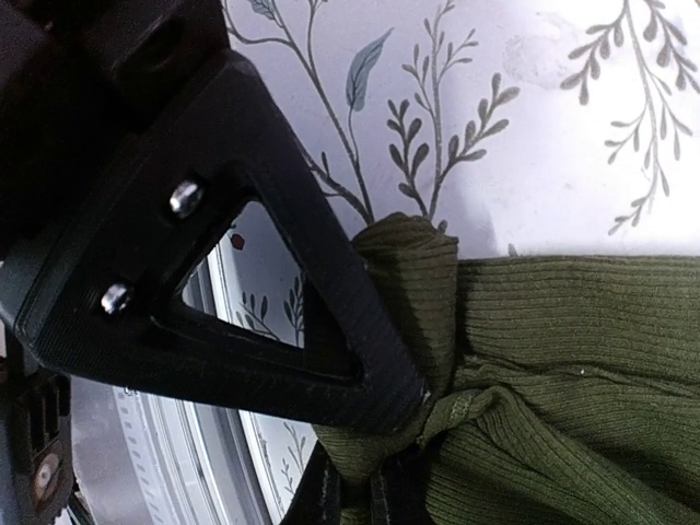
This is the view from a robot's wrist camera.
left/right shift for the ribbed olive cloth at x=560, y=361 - 44 mm to the right
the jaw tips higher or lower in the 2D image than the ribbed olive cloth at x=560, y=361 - lower
